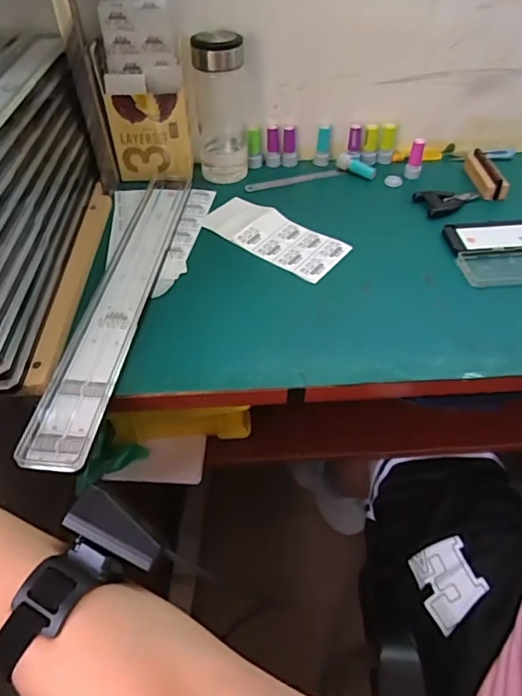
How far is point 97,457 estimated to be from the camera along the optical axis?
579 mm

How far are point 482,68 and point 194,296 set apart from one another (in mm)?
532

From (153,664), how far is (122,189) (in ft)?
2.00

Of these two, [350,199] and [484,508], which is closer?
[484,508]

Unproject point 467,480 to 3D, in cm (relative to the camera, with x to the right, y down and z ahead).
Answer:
(24.1, 15.0, 60.8)

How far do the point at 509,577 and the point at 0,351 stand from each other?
51.7 centimetres

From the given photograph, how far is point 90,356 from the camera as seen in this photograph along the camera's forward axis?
0.51 metres

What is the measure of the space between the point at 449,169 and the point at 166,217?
0.46 meters

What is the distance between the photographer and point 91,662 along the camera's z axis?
299 millimetres

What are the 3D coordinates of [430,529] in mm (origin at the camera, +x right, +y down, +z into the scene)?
(181, 189, 562)

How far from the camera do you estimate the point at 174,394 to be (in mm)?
494

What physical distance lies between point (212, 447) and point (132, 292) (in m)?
0.21

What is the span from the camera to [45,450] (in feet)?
1.47

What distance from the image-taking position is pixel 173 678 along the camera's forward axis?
0.30 metres

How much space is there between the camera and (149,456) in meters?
0.62

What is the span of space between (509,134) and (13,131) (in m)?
0.71

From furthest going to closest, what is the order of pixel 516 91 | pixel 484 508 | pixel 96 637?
pixel 516 91, pixel 484 508, pixel 96 637

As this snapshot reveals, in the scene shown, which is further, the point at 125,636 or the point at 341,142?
the point at 341,142

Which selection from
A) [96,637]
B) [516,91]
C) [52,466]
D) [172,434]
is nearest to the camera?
[96,637]

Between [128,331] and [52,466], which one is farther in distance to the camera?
[128,331]

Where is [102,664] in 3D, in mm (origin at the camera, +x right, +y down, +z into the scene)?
(-86, 169, 299)

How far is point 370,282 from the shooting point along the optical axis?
0.59 metres

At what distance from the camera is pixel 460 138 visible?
755mm
